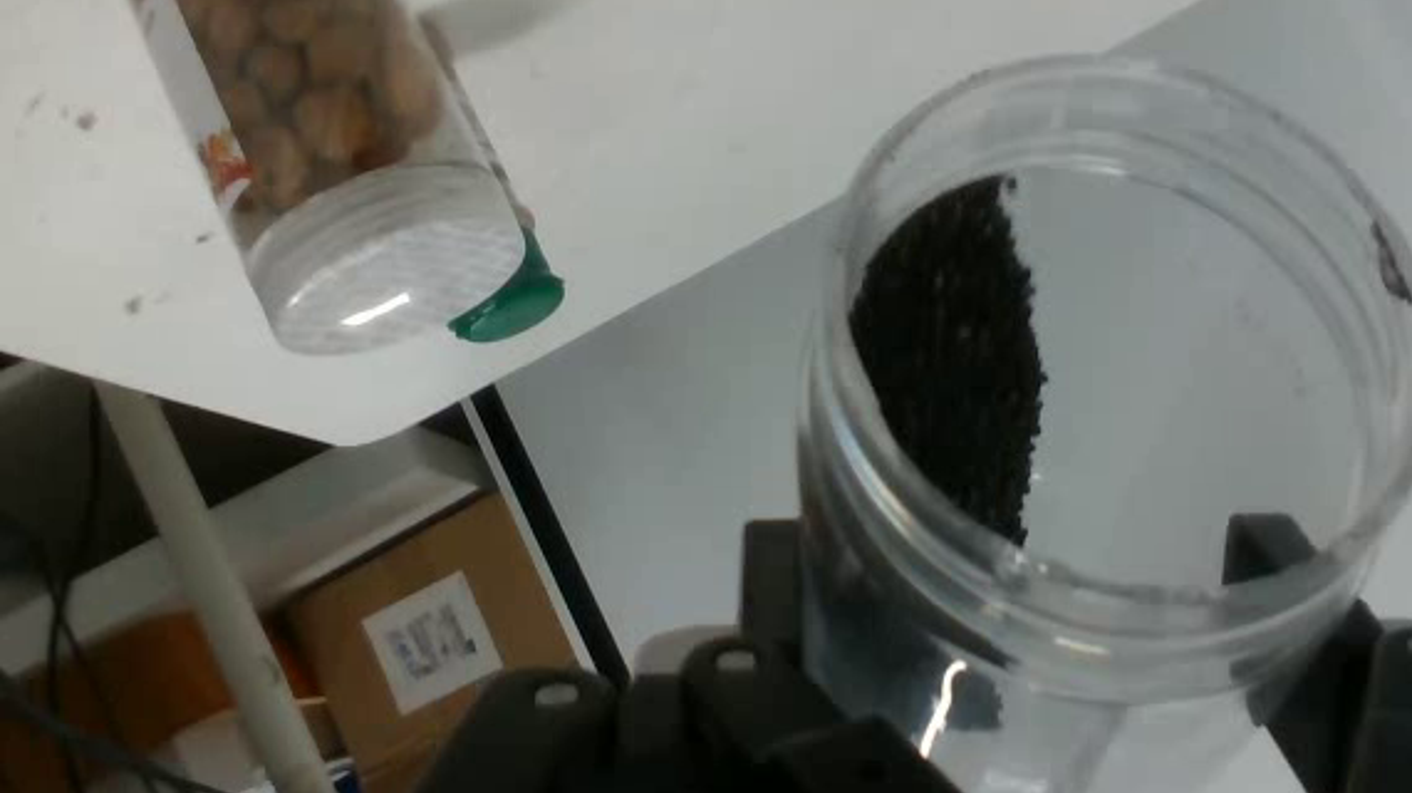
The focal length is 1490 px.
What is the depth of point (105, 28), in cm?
42.2
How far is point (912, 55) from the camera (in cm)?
70.4
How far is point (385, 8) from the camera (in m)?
0.375
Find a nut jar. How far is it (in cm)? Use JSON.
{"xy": [310, 110], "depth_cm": 35.6}
